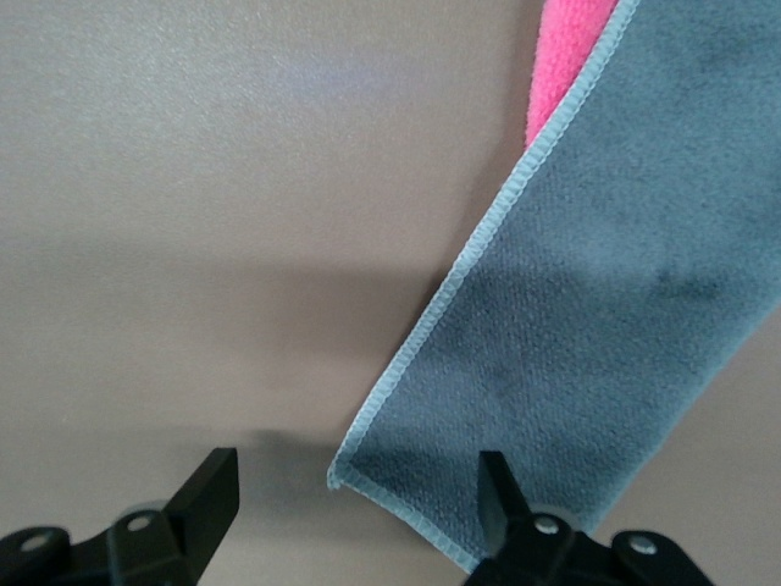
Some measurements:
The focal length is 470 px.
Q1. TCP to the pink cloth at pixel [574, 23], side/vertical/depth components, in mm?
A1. The arm brings its fingertips to the pink cloth by translating the gripper 65 millimeters right, 143 millimeters up and 7 millimeters back.

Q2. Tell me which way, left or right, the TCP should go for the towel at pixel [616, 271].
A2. For alignment with the towel at pixel [616, 271], the direction of travel is right.

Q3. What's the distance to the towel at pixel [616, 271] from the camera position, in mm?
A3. The towel at pixel [616, 271] appears at a camera distance of 155 millimeters.

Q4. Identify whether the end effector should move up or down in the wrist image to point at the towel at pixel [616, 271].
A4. To line up on the towel at pixel [616, 271], the camera view shows the gripper should go up.

